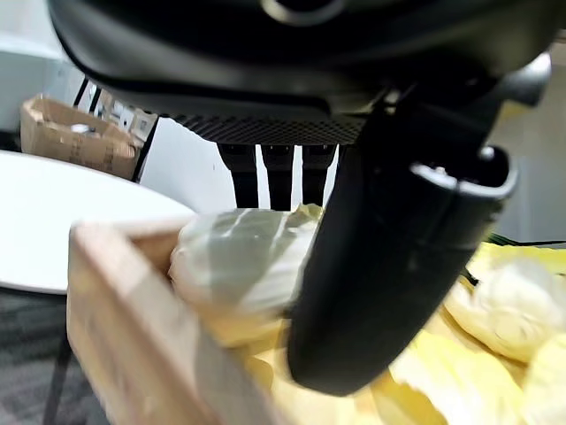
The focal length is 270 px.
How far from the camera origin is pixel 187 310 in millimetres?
108

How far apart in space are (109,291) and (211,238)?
0.152 ft

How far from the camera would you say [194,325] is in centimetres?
10.2

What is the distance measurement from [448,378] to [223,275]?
0.114m

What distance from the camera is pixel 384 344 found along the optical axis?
6.1 centimetres

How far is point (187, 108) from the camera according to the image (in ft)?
0.209

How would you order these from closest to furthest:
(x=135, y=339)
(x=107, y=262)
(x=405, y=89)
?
(x=405, y=89), (x=135, y=339), (x=107, y=262)

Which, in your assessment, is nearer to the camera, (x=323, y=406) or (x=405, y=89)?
(x=405, y=89)

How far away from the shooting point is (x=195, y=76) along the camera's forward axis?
5.1cm

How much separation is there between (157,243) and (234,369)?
91 millimetres

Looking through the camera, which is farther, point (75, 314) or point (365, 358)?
point (75, 314)

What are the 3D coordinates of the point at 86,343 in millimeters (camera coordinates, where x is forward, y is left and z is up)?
(135, 107, -59)

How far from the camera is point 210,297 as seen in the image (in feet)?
0.372

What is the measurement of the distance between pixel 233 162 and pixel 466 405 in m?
0.154

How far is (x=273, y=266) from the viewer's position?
11.6 centimetres

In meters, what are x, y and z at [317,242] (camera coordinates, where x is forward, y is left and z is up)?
(0.062, -0.005, -0.004)

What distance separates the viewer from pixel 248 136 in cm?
8.7

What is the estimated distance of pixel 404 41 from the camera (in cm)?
4.3

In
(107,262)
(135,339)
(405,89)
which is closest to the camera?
(405,89)

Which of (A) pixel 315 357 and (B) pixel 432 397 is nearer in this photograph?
(A) pixel 315 357

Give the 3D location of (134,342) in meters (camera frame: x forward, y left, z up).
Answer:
(0.097, 0.059, -0.042)

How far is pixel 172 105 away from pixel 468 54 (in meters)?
0.059

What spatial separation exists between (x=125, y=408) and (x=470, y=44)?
0.148 metres
